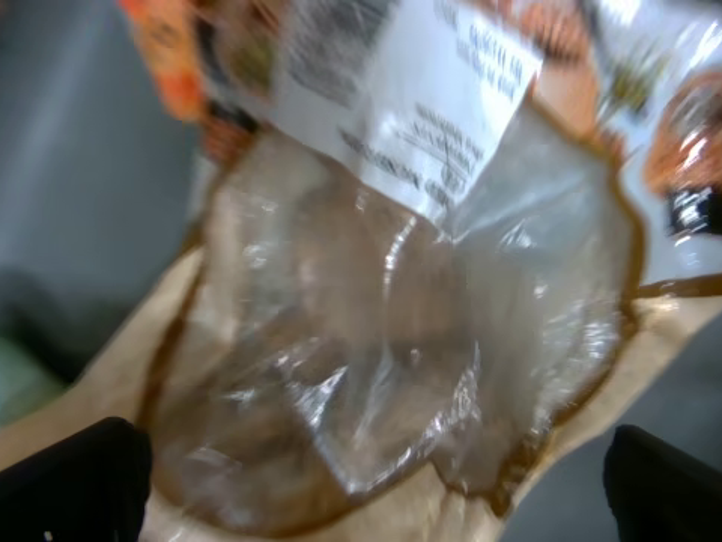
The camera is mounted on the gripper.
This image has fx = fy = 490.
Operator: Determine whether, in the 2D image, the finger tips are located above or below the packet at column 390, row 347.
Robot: Below.
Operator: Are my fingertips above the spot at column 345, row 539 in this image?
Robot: Yes.
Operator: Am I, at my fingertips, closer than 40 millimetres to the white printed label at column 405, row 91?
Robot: No.
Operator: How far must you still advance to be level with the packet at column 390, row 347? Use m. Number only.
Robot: 0.043
